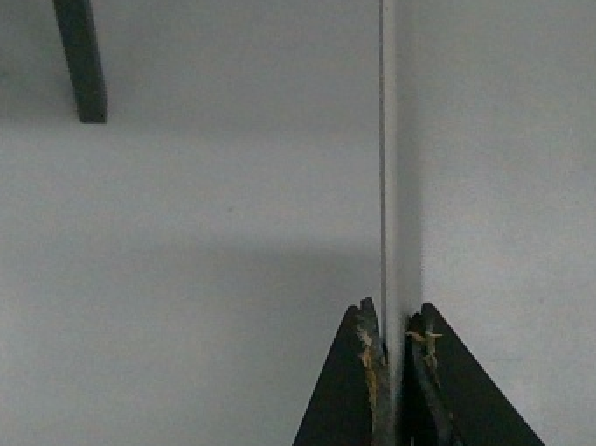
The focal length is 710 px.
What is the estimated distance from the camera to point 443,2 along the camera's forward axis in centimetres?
12.6

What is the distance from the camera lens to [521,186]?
0.388ft

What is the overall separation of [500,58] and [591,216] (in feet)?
0.103

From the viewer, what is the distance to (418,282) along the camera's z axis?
0.396 feet

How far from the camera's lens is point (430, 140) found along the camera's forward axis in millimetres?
125

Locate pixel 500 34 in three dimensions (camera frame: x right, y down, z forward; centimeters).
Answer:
(3.6, -3.4, 12.3)

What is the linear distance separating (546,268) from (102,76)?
0.877 meters

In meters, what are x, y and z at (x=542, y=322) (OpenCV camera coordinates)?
(0.037, 0.015, 0.106)

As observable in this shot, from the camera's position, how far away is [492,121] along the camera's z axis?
4.75 inches

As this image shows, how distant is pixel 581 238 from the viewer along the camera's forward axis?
0.112m

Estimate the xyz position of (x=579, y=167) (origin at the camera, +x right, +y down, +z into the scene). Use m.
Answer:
(0.048, -0.010, 0.119)

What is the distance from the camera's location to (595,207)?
0.378 feet

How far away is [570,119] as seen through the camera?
0.120m

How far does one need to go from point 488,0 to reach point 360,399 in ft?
0.264

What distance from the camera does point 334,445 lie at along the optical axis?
2.89 inches

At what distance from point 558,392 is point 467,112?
0.049 m
